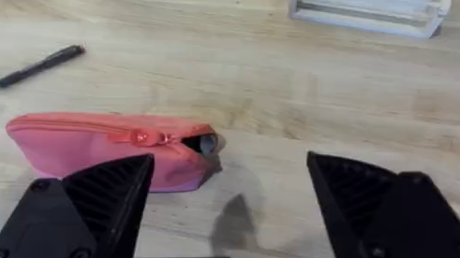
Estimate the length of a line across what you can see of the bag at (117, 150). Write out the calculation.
Physical span ≈ 22.4 cm
Edge pixels: (16, 144), (217, 157)
Span in pixels = √((217 - 16)² + (157 - 144)²) = 201 px
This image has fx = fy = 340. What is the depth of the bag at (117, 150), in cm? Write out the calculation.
Distance = focal length · physical span / span in pixels = 340 · 22.4 / 201 = 37.9 cm
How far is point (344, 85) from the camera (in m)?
0.431
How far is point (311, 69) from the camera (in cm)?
44.3
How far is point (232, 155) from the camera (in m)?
0.419
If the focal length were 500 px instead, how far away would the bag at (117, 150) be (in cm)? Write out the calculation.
Distance = focal length · physical span / span in pixels = 500 · 22.4 / 201 = 55.7 cm
